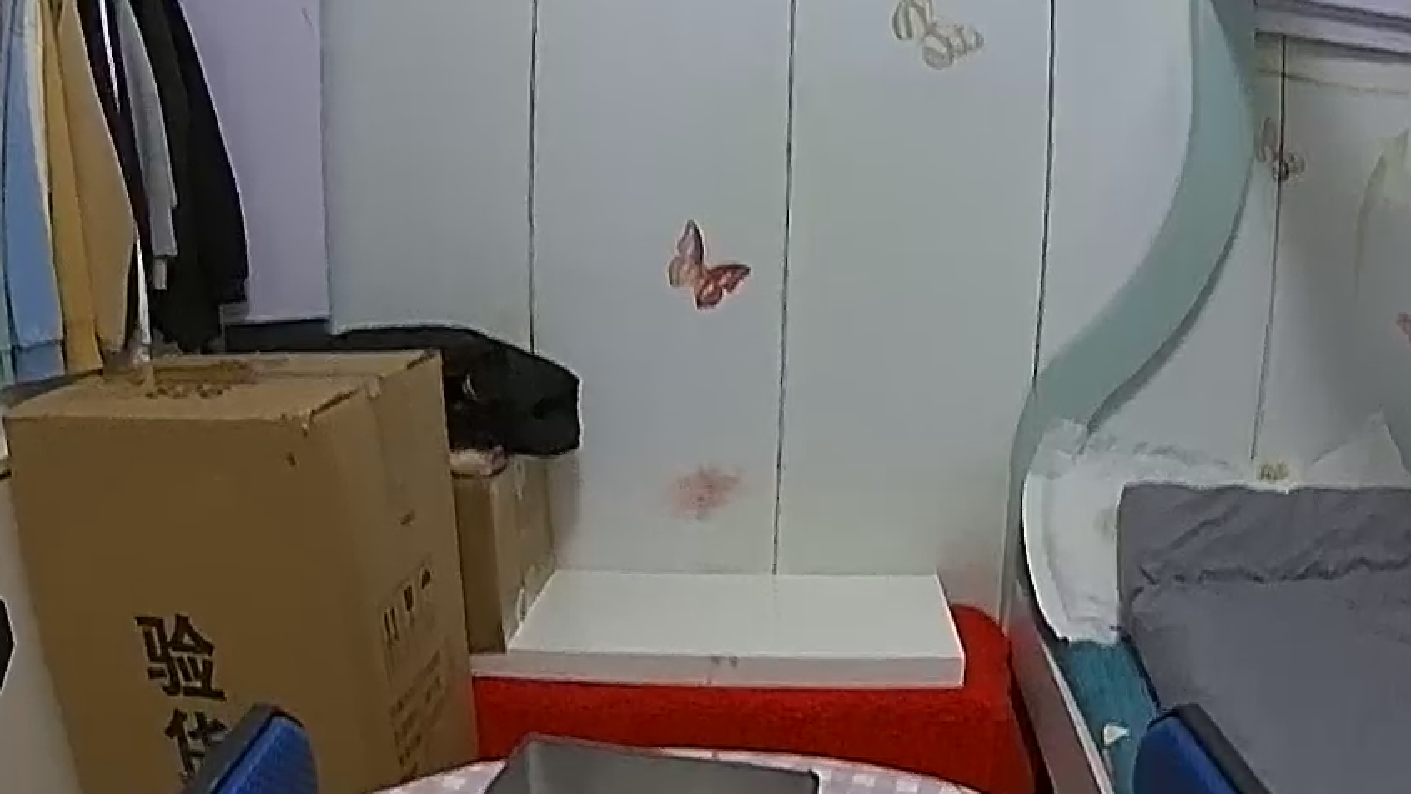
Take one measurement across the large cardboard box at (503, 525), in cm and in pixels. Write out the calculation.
Physical span ≈ 24.8 cm
Opposite edges: (497, 454), (514, 630)
Apparent span = √((514 − 497)² + (630 − 454)²) = 177 px
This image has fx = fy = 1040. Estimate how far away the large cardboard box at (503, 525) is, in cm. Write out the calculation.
Depth = focal length × physical span / apparent span = 1040 × 24.8 / 177 = 145.7 cm
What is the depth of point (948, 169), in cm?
148.6
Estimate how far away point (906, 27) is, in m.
1.440
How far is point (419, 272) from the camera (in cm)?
158.5
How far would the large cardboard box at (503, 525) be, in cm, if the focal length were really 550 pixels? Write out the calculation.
Depth = focal length × physical span / apparent span = 550 × 24.8 / 177 = 77.1 cm
